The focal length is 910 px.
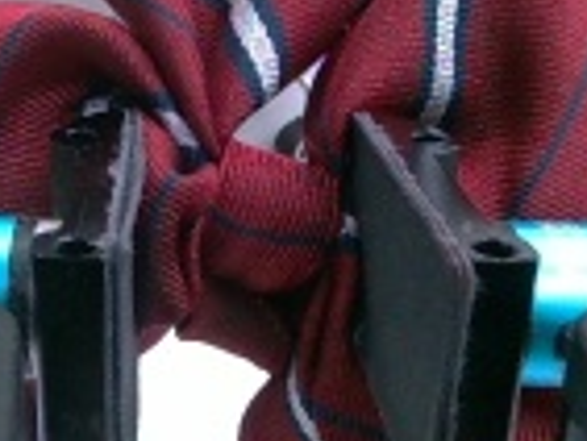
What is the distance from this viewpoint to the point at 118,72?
3.82 inches

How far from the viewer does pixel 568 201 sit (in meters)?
0.101

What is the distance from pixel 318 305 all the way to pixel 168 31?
35mm

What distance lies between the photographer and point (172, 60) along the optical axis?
9.7 centimetres

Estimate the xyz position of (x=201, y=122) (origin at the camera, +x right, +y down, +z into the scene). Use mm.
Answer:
(-10, -11, 100)

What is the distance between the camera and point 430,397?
81 millimetres

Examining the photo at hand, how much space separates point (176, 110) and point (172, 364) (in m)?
0.225

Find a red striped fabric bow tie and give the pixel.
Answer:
[276,22]

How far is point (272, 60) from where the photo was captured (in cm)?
10.2

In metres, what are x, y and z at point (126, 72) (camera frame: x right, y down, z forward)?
(-0.018, -0.016, 0.097)

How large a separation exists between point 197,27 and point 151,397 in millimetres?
221

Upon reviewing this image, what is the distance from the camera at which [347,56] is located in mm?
102

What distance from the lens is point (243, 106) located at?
0.343 ft

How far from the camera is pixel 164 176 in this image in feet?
0.321

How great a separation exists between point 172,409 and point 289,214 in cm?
21.4
